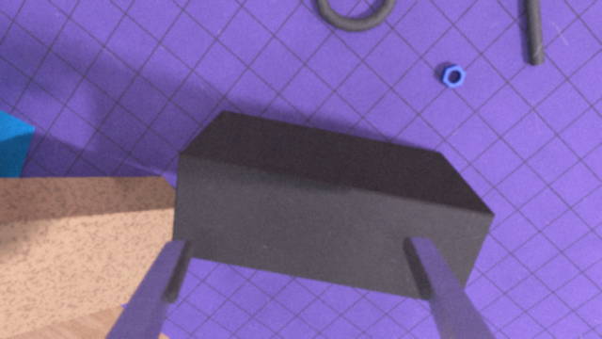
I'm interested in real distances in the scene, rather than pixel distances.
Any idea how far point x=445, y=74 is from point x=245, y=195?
~11.6 centimetres.

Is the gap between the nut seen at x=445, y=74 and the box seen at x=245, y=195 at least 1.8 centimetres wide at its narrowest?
Yes.

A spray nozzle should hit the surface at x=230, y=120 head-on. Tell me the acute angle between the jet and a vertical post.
~90 degrees.

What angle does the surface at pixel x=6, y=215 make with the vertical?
~0 degrees.

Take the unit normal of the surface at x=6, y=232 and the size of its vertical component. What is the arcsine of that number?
~38 degrees.

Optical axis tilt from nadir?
~22 degrees.

